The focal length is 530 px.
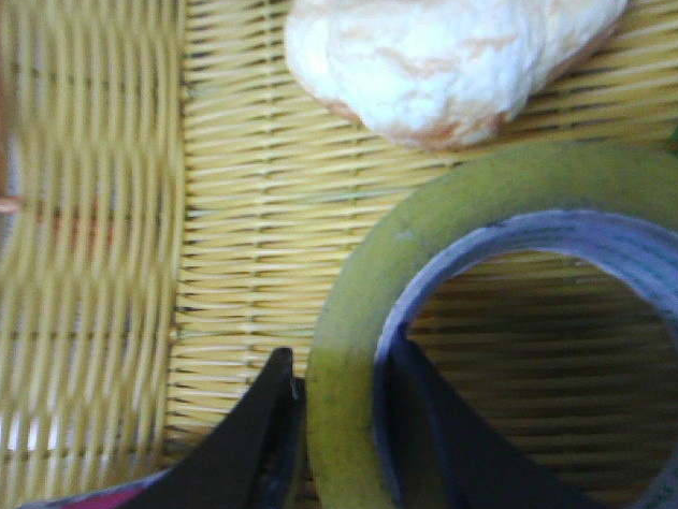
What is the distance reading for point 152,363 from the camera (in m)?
0.193

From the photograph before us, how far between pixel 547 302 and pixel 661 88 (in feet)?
0.236

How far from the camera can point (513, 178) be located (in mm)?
109

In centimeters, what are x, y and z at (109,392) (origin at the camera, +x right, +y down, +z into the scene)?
(-7.9, 4.7, 18.4)

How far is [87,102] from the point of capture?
0.187 meters

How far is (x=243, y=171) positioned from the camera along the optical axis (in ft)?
0.648

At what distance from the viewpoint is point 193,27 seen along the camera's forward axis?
0.208 metres

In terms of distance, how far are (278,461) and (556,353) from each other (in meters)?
0.101

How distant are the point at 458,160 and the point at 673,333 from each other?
0.080 meters

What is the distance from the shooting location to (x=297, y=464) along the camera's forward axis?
0.101 metres

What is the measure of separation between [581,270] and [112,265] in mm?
156

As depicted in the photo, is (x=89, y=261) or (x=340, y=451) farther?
(x=89, y=261)

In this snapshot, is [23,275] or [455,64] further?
[23,275]

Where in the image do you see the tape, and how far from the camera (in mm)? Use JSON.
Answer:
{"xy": [511, 317], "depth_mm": 165}

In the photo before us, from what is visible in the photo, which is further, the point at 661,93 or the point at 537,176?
the point at 661,93

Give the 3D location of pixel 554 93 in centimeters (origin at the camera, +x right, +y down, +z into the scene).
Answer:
(6.8, -5.1, 16.7)

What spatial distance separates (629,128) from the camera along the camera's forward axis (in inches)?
6.30

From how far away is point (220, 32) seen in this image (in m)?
0.205
